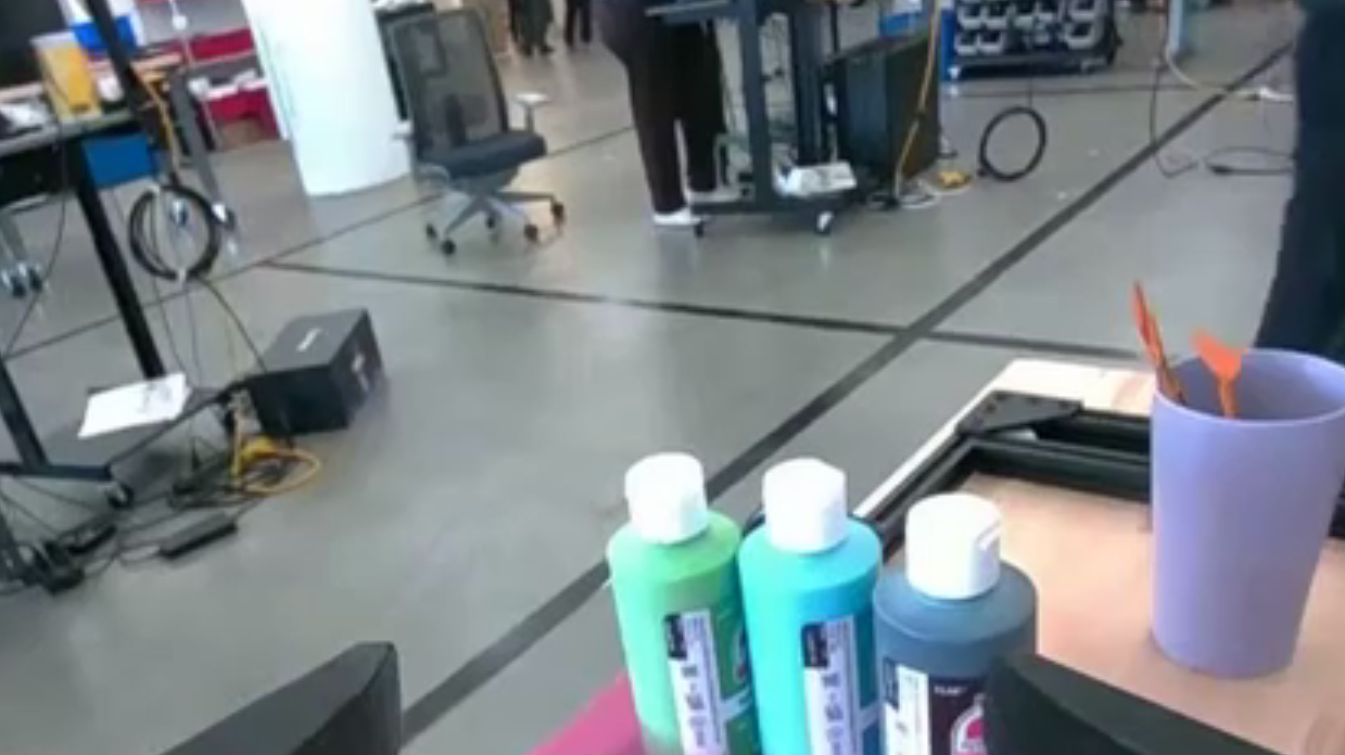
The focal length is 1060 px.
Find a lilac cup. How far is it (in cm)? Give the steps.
Position in the image: (1245, 509)
Opposite edges: (1257, 349), (1257, 675)
Apparent span = 675 - 349 = 326 px
Real span: about 14.4 cm
Depth = focal length * real span / apparent span = 1060 * 14.4 / 326 = 46.8 cm
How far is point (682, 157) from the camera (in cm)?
437.4
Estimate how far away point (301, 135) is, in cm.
585.1
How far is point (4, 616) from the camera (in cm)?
250.8
